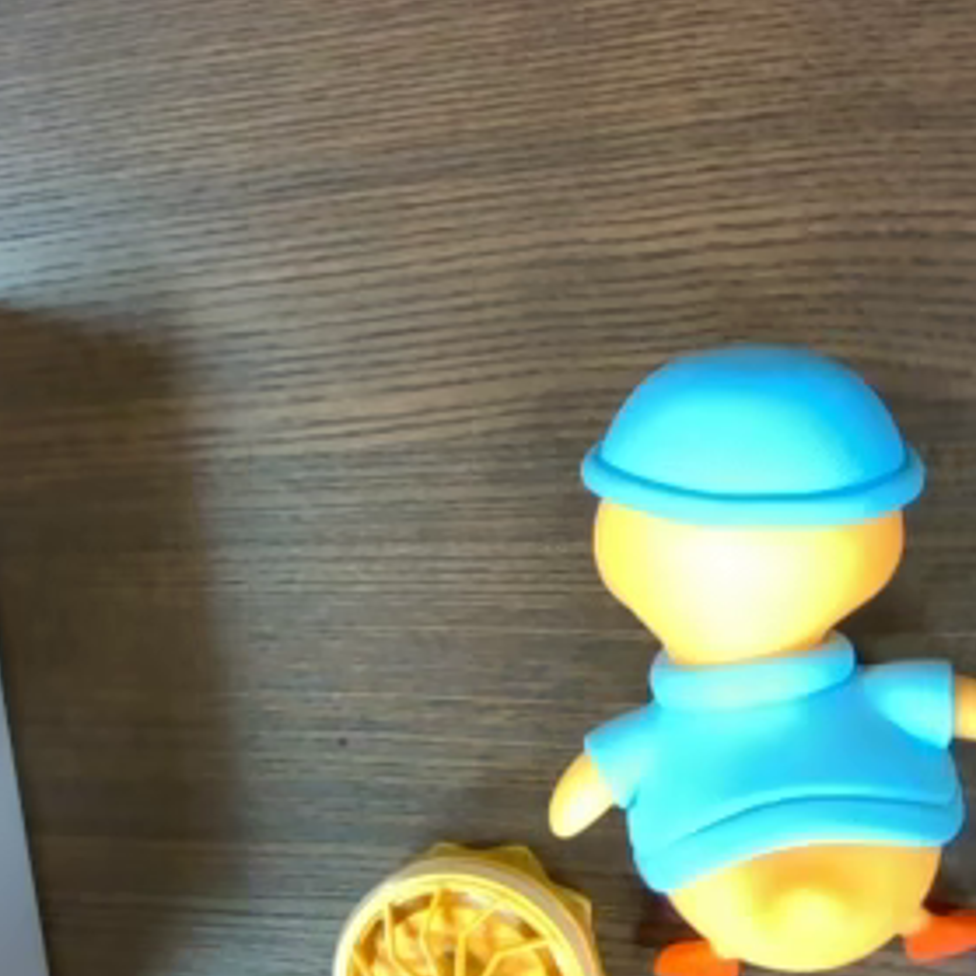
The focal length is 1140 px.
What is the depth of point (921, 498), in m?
0.209
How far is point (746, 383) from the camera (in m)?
0.176
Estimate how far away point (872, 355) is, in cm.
20.9
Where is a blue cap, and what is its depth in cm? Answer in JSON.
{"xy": [757, 442], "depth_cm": 17.1}
